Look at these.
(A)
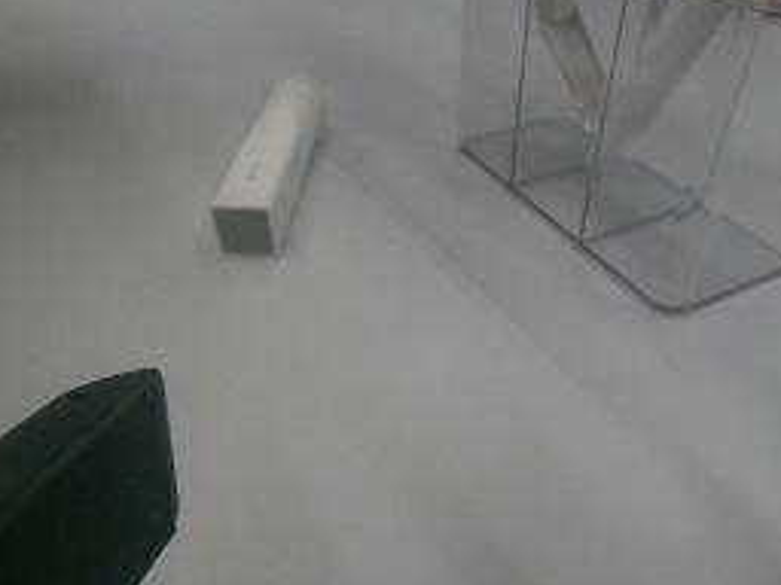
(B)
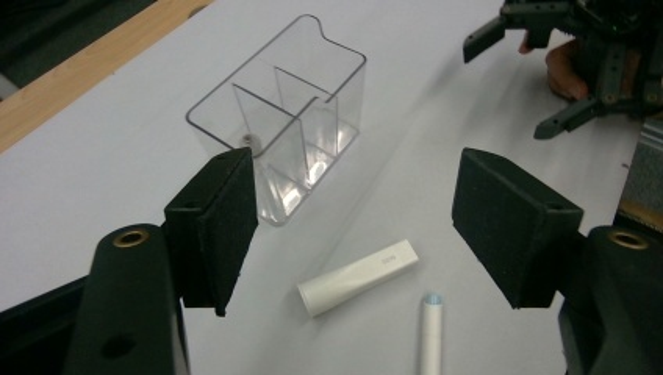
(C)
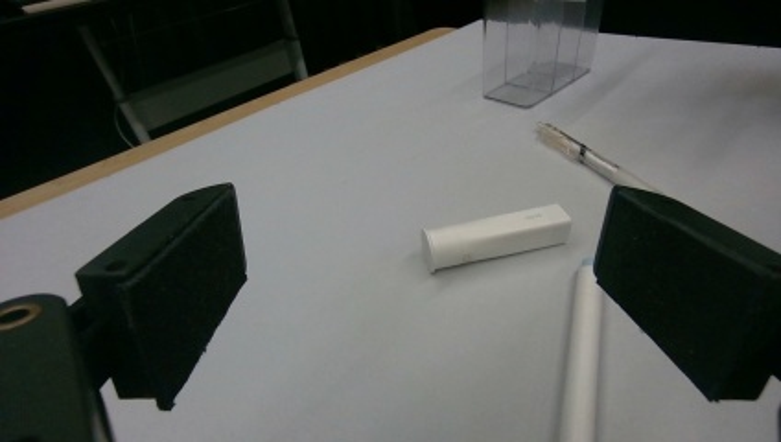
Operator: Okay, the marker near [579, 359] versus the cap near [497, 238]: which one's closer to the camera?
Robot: The marker.
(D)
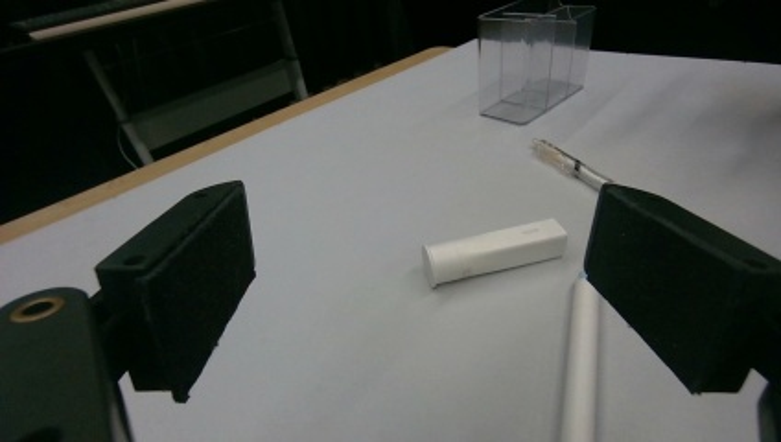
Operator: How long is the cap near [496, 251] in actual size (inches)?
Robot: About 3.5 in.
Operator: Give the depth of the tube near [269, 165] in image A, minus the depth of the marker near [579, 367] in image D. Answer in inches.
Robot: 1.2 in.
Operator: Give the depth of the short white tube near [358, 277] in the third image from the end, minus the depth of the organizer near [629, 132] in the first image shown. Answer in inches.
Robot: 2.3 in.
